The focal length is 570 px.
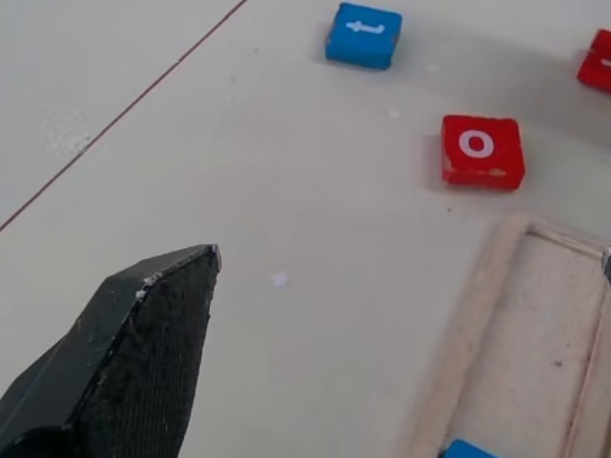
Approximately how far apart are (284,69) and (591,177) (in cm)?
13.3

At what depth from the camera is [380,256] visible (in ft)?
0.622

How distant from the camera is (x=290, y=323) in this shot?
0.576 ft

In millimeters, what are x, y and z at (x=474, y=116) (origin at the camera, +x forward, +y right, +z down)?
(215, 66, -44)

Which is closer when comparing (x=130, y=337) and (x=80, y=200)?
(x=130, y=337)

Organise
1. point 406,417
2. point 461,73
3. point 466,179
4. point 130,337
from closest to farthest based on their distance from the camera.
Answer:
point 130,337 → point 406,417 → point 466,179 → point 461,73

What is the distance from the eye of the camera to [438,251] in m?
0.191

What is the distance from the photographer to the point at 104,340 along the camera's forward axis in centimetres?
6.8

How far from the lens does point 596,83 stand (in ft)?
0.763

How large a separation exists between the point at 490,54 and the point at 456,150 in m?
0.071

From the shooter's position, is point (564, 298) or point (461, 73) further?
point (461, 73)

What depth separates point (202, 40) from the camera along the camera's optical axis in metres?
0.252

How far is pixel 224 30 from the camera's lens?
0.834 ft

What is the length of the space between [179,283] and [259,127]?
14.5cm

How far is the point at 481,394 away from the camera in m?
0.162

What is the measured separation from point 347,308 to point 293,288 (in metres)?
0.019

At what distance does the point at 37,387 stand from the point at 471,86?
0.216 meters

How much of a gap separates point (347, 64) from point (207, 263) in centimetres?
16.8

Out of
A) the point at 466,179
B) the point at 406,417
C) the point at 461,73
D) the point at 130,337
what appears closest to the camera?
the point at 130,337

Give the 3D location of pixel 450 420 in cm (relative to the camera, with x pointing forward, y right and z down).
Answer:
(15.7, 4.1, 5.5)

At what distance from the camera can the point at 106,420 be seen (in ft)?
0.213

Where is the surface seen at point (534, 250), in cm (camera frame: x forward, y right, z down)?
(18.9, 8.0, 0.8)

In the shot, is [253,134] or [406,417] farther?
[253,134]
